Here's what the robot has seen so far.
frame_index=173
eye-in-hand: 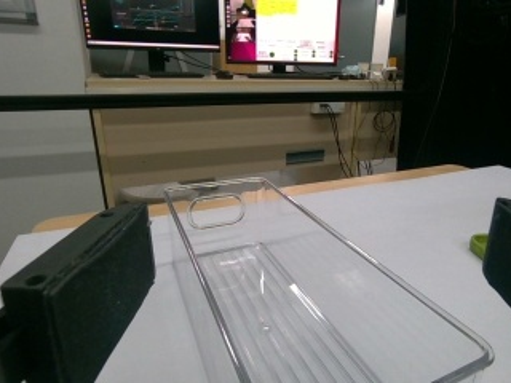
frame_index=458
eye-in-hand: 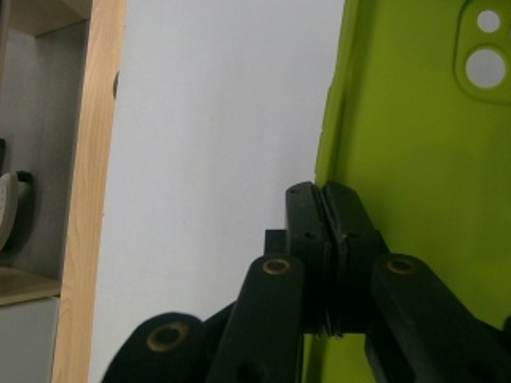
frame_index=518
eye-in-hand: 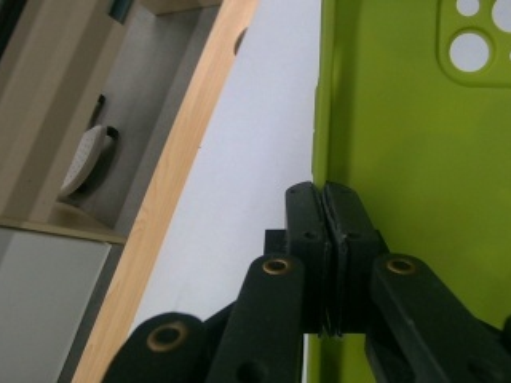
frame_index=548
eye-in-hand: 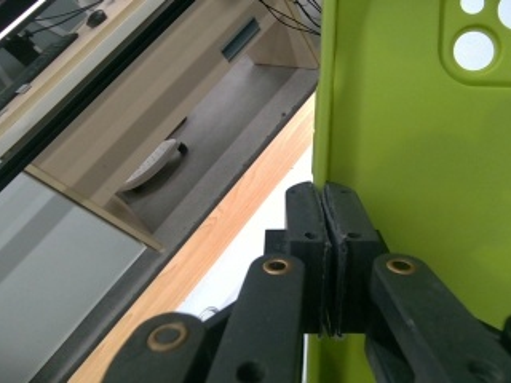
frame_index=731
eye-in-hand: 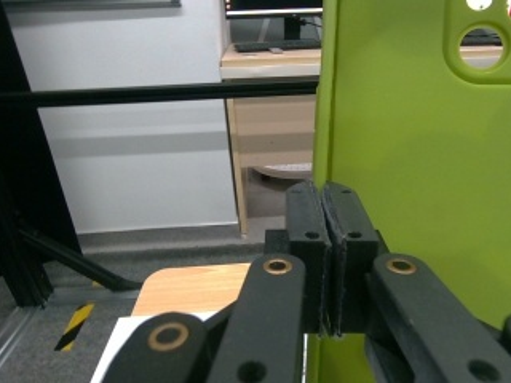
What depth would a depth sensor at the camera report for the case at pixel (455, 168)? 0.5 feet.
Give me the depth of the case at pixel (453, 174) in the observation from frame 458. 0.3 feet.
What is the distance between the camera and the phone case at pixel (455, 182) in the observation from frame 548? 0.3 feet.
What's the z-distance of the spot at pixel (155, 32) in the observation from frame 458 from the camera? 1.1 feet.
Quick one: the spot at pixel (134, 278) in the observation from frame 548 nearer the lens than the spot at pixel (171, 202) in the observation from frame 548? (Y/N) Y.
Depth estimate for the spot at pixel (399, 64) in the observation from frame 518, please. 0.3 feet.
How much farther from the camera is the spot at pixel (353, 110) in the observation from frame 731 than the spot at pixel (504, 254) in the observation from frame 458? 0.2 feet.
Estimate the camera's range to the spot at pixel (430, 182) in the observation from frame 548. 0.3 feet.
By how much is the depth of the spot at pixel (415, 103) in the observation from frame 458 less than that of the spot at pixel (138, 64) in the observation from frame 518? 6.0 feet.
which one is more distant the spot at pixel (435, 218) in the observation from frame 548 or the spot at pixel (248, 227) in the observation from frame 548 The spot at pixel (248, 227) in the observation from frame 548.
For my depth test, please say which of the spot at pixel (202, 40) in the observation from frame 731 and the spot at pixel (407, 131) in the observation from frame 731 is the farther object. The spot at pixel (202, 40) in the observation from frame 731.
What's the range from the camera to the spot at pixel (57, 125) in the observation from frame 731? 4.3 feet.
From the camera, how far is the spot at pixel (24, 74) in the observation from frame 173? 3.9 feet.
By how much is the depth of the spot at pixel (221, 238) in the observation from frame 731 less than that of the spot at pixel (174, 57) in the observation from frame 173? 1.4 feet.
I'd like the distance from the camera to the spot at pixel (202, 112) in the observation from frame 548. 7.1 feet.
